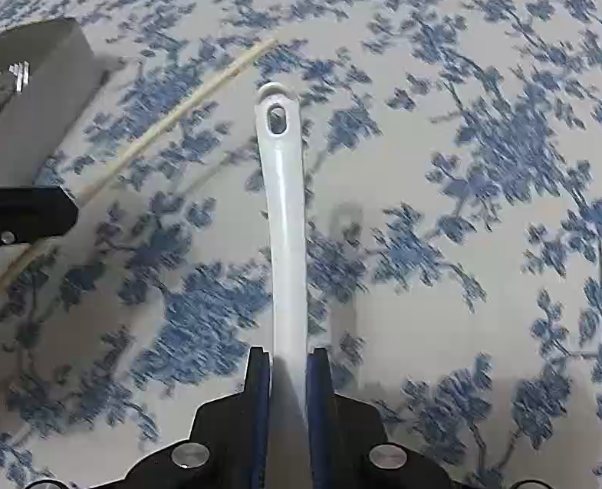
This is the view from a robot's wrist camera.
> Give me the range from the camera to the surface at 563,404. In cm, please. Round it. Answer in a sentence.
The distance from the camera to the surface at 563,404 is 17 centimetres.
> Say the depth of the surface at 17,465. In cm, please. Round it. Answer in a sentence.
Seen from the camera, the surface at 17,465 lies at a depth of 18 centimetres.
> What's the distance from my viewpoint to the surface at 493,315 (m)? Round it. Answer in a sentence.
From the viewpoint of this photo, the surface at 493,315 is 0.19 metres away.
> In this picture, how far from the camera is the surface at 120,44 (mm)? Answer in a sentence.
Looking through the camera, the surface at 120,44 is about 362 millimetres away.
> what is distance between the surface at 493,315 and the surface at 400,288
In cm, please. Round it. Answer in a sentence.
The segment joining the surface at 493,315 and the surface at 400,288 has a length of 4 centimetres.
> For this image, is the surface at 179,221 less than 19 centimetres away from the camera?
No
